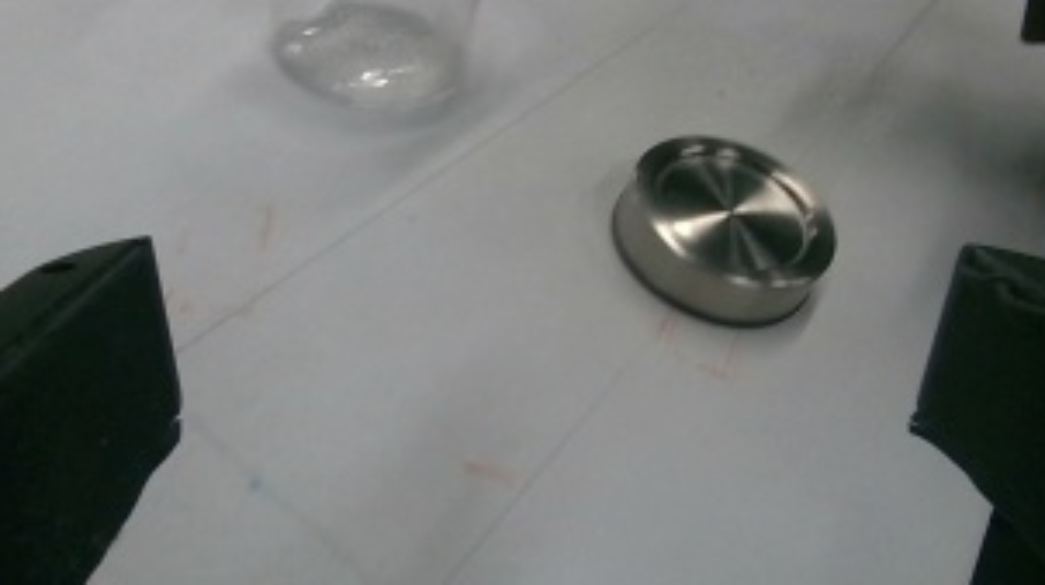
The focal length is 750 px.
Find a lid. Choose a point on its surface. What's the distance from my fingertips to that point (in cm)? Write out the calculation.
Where the fingertips would meet: pixel (535, 303), depth ~ 10.8 cm
Lid: pixel (728, 230), depth ~ 24.4 cm
Ahead = object depth - fingertip depth = 24.4 - 10.8 = 13.6 cm
Right of the fingertips ~ 6.9 cm
Down from the fingertips ~ -3.0 cm
Distance = sqrt(ahead**2 + right**2 + down**2) = sqrt(13.6**2 + 6.9**2 + (-3.0)**2) = 15.5 cm
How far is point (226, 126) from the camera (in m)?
0.253
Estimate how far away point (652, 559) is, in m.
0.187
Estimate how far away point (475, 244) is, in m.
0.243
